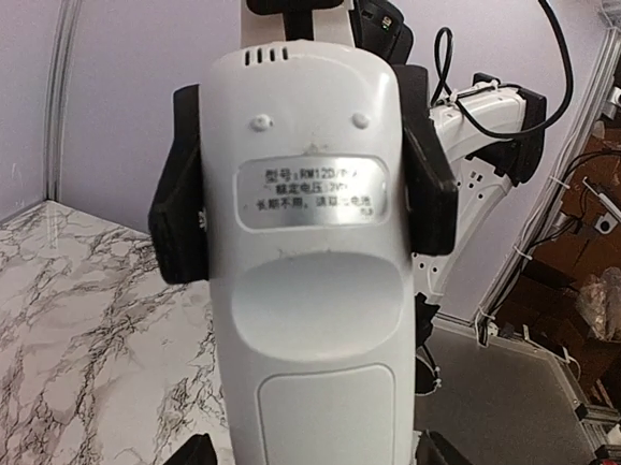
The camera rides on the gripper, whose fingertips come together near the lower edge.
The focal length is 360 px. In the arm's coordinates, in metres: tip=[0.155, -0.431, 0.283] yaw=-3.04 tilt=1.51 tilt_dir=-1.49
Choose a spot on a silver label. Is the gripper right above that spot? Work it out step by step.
Silver label: at (308, 190)
Where the gripper would land: (315, 453)
Gap right in the image ≈ -0.022 m
Gap up in the image ≈ 0.008 m
Image right, in the arm's axes = (cos(yaw), sin(yaw)) = (cos(-3.04), sin(-3.04)) = (-0.995, -0.101)
Image up, in the arm's axes = (-sin(yaw), cos(yaw)) = (0.101, -0.995)
Move = gap right × image right + gap up × image up = -0.022 × (-0.995, -0.101) + 0.008 × (0.101, -0.995) = (0.023, -0.006) m
New position = tip + move = (0.155, -0.431) + (0.023, -0.006) = (0.178, -0.437) m
Length of the move = √(0.023² + (-0.006)²) = 0.024 m
Lined up (within 0.02 m)? 0.024 ≥ 0.02, so no
